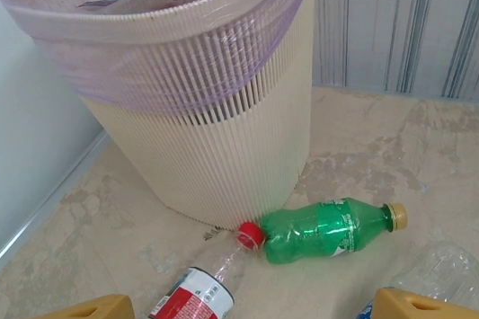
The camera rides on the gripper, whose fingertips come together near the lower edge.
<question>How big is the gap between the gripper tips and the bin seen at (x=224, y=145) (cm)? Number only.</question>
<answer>23.2</answer>
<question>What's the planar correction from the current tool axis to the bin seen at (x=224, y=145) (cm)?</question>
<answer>2.3 to the left, 4.0 down</answer>
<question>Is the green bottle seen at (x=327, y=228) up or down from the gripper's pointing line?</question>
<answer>down</answer>
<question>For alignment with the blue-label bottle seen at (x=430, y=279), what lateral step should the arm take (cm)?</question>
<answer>16.5 to the right</answer>
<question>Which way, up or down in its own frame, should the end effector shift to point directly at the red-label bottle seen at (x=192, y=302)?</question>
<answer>down</answer>
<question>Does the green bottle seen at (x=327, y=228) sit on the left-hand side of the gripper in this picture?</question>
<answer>no</answer>
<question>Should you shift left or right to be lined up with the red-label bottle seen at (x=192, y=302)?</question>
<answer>left</answer>
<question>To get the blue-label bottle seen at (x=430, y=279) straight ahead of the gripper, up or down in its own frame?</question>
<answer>down</answer>
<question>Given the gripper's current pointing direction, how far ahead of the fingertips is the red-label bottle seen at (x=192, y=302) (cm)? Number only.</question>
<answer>18.1</answer>
